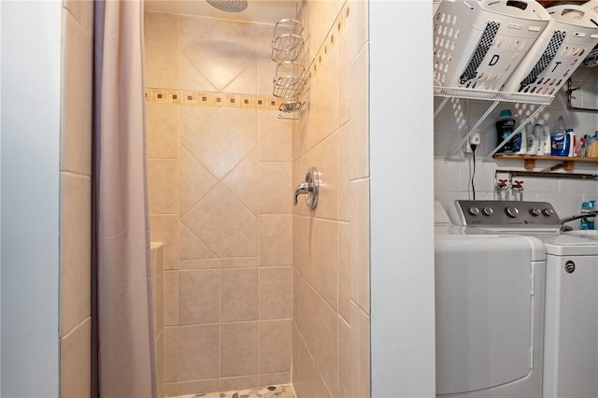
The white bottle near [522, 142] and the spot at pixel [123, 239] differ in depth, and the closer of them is the spot at pixel [123, 239].
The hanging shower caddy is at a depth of two hundred thirty-six centimetres.
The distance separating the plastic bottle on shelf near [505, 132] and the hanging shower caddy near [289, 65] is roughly one hundred forty-two centimetres.
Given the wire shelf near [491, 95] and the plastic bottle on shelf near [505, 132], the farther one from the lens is the plastic bottle on shelf.
